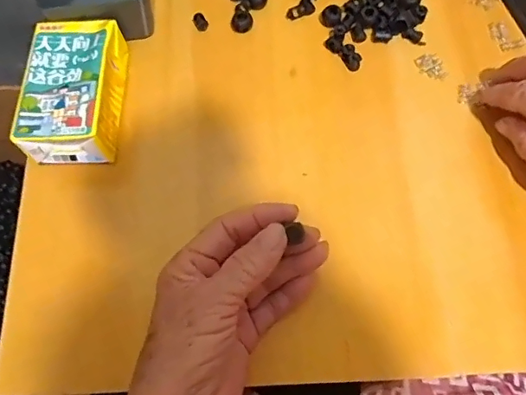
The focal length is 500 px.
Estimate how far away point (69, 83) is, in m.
0.358
